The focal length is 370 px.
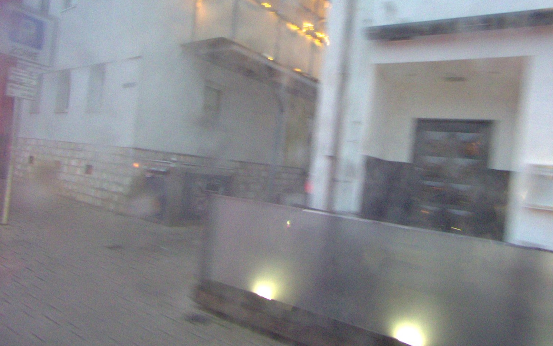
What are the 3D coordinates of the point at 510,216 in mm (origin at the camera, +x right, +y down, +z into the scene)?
(3224, 575, 4757)

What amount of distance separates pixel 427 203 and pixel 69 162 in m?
9.37

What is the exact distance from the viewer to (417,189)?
565 centimetres

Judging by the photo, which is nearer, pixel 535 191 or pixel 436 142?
pixel 535 191

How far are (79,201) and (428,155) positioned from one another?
28.3ft

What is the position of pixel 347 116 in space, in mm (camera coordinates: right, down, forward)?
(1046, -793, 5269)

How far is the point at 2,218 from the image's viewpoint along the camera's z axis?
6.76m

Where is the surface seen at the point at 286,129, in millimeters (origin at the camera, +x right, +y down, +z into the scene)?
(349, -1402, 12200)

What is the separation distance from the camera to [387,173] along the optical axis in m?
5.85

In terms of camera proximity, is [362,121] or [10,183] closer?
[362,121]

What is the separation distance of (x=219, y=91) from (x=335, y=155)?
606 cm

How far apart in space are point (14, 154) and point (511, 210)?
48.8 ft

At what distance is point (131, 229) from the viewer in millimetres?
8179

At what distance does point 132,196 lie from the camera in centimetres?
841

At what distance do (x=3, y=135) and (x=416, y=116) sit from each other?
1449 centimetres

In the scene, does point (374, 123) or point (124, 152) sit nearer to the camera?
point (374, 123)

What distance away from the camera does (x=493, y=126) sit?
511 cm

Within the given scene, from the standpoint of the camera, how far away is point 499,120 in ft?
16.5

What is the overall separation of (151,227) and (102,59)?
14.6 feet

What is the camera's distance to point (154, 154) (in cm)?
871

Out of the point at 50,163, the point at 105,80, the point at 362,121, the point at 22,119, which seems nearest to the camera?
the point at 362,121

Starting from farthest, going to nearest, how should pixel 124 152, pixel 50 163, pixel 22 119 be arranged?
pixel 22 119, pixel 50 163, pixel 124 152

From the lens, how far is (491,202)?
5.06 meters
